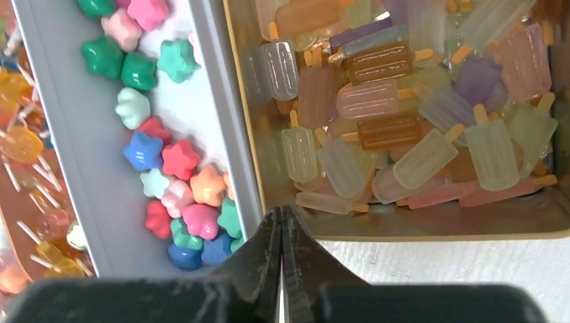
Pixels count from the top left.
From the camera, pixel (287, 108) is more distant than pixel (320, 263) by 9 cm.
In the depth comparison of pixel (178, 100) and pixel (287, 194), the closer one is pixel (287, 194).
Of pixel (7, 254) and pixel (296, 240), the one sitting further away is pixel (7, 254).
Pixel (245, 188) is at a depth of 15 cm.
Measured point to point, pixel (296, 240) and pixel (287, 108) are 8 cm apart.
